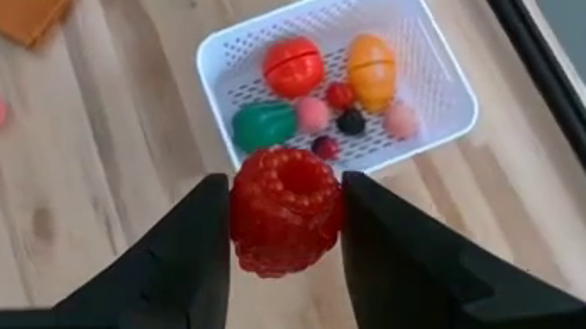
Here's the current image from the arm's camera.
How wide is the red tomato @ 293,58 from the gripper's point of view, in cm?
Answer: 5.2 centimeters wide.
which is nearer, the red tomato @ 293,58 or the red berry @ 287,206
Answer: Going with the red berry.
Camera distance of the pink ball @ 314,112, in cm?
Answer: It's 48.4 centimeters away.
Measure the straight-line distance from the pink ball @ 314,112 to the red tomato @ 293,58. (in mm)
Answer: The distance is about 52 millimeters.
